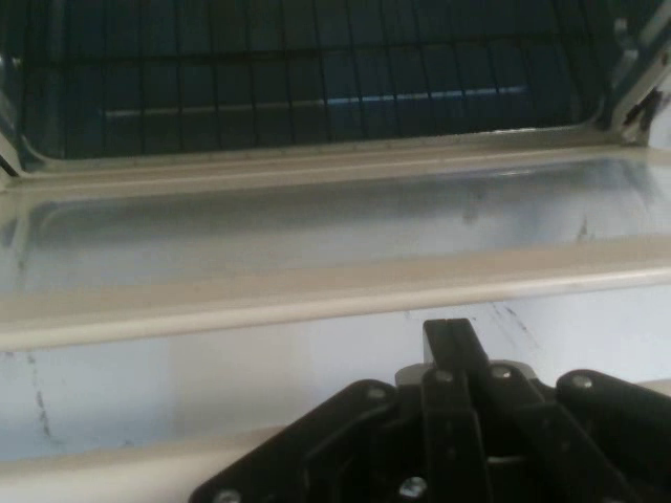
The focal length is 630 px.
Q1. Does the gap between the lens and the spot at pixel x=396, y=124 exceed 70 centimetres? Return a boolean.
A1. false

